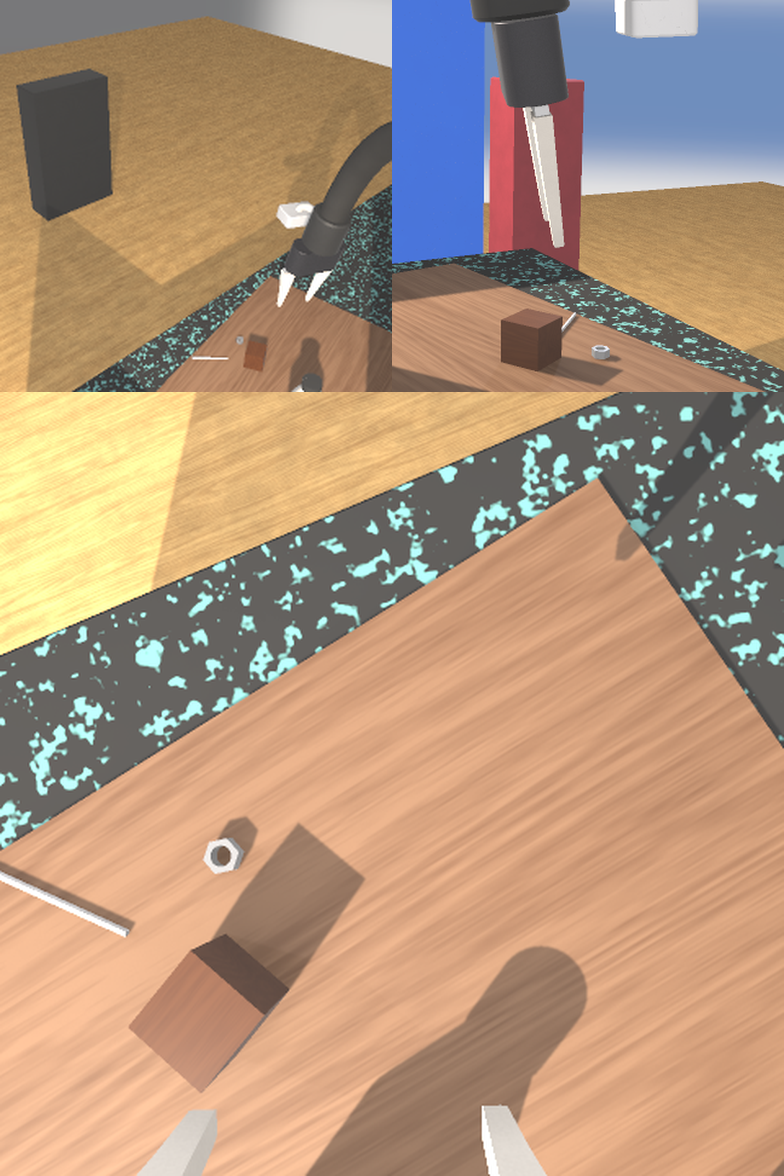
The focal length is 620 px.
The range from the camera to the cube @ column 208, row 1010 is 22 cm.
The depth at the nut @ column 215, row 850 is 25 cm.
The distance from the camera to the spot at column 577, row 1030 comes out to 24 cm.
The distance from the spot at column 536, row 1144 to the nut @ column 215, row 850 is 17 cm.
Judging by eye, the spot at column 608, row 603 is 25 cm from the camera.
The straight-line distance between the spot at column 577, row 1030 and the cube @ column 208, row 1010 is 14 cm.
